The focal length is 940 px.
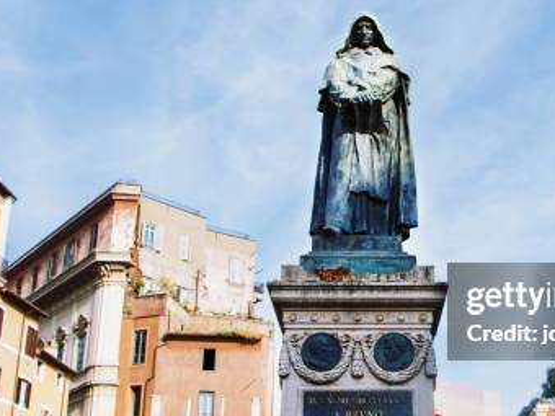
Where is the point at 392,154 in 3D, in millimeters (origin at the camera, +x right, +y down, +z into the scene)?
(1719, -805, 13937)

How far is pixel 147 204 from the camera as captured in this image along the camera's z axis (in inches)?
2460

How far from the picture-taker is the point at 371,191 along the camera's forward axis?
1356cm

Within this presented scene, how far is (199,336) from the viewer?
5587 cm

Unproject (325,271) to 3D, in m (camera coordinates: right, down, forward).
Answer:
(0.64, 0.85, 12.46)

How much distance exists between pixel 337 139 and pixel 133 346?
45.0 meters

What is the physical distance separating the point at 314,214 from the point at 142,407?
4345 centimetres

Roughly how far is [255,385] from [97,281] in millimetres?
11830

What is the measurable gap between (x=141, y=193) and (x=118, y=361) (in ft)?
36.2

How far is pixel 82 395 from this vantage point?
56.4 meters

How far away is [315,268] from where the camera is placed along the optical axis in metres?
12.8

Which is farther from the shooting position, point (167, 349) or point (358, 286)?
point (167, 349)

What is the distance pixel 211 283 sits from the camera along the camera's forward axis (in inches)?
2573

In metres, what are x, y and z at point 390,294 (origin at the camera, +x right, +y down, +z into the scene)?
(1.47, 1.12, 12.08)

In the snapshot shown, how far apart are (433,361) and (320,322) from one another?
60.6 inches

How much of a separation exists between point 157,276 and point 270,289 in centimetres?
4986

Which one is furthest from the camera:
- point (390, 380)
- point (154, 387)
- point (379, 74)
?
point (154, 387)

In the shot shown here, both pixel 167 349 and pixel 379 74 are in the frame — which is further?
pixel 167 349

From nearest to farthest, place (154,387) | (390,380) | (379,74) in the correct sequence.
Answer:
(390,380)
(379,74)
(154,387)

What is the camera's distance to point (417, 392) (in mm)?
11654

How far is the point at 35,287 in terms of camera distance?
221 ft

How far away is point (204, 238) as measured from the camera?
65.9 metres

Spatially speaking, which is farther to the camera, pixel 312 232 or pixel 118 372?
pixel 118 372
